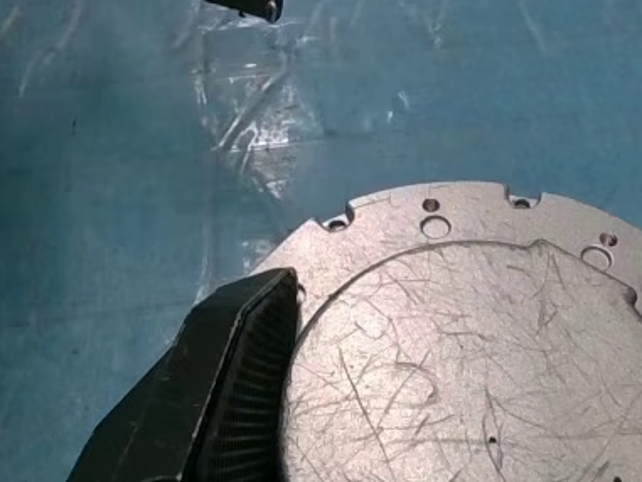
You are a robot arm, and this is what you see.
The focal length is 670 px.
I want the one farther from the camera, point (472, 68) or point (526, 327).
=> point (472, 68)
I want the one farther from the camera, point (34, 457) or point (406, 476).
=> point (34, 457)
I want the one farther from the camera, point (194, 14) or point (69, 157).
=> point (194, 14)
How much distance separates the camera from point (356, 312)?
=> about 9.5 centimetres
